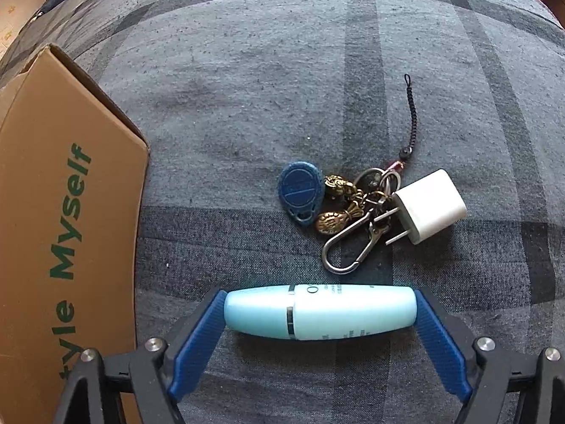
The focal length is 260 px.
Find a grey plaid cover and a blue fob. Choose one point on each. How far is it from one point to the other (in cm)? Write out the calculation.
Grey plaid cover: pixel (253, 50), depth ≈ 17.0 cm
Blue fob: pixel (300, 180), depth ≈ 13.6 cm
Gap in the image plane ≈ 12.1 cm
Depth gap = 17.0 - 13.6 = 3.4 cm
Distance = √(gap in the image plane² + depth gap²) = √(12.1² + 3.4²) = 12.6 cm
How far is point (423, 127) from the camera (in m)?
0.15
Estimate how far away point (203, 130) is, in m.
0.15
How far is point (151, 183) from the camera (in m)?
0.15
